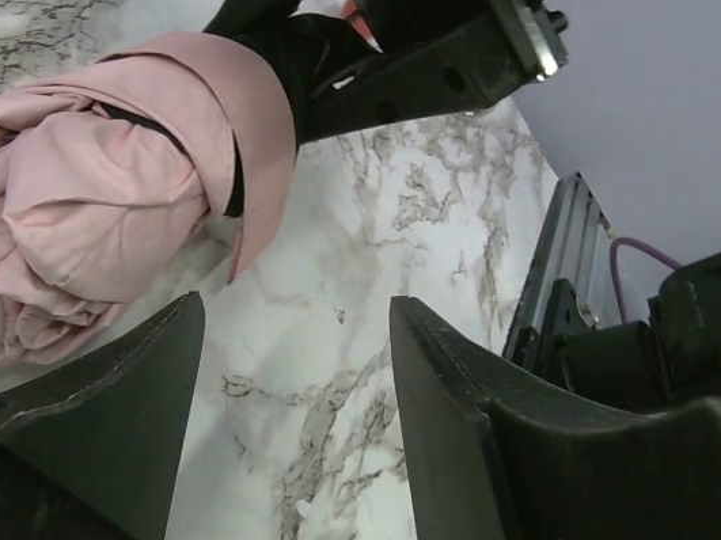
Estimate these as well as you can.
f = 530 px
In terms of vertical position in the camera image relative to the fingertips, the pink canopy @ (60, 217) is further up.
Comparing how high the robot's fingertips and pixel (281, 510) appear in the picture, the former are higher.
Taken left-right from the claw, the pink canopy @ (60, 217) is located 4.9 centimeters left.
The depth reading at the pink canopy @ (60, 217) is 11.1 centimeters.
